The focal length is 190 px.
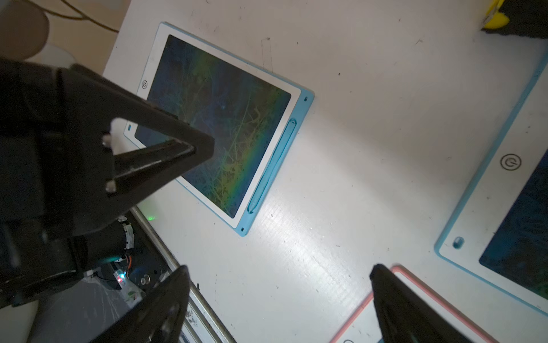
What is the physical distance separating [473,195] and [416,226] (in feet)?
0.165

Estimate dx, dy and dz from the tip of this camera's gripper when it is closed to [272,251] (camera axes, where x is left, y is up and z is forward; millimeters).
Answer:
(5, -41, 137)

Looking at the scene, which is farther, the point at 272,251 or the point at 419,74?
the point at 272,251

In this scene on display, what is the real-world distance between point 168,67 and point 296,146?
23.1cm

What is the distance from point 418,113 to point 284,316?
249 mm

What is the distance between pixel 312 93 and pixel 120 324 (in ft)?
0.721

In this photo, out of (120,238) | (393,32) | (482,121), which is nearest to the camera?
(482,121)

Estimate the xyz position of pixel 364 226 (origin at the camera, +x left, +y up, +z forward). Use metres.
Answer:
(-0.091, -0.055, 0.197)

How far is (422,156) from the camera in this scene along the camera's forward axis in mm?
181

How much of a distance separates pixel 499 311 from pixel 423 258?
0.207 feet

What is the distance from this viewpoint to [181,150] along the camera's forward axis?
0.390ft

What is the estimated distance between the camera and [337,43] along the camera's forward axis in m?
0.209

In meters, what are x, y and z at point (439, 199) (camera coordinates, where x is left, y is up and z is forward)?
(-0.150, -0.026, 0.176)

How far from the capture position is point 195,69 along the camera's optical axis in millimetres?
272

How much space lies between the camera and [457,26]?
173 mm

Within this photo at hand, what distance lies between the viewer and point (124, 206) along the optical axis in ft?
0.306

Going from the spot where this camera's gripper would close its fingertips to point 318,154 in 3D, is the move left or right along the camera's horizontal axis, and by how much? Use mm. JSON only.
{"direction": "right", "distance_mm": 47}

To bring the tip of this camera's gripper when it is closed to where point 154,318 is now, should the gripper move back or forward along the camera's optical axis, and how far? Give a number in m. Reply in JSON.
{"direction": "back", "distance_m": 0.023}

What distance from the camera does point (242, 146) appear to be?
24.6 centimetres

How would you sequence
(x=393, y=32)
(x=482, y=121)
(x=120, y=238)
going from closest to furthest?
(x=482, y=121)
(x=393, y=32)
(x=120, y=238)

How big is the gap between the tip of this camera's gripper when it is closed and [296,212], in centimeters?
12.9

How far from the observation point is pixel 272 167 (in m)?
0.232

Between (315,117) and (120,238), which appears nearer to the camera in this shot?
(315,117)

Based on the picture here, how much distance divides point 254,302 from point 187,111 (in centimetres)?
25.6

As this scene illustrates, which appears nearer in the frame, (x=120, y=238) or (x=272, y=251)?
(x=272, y=251)

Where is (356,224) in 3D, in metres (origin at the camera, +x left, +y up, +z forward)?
(-0.085, -0.053, 0.200)

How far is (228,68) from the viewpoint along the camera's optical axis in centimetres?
25.4
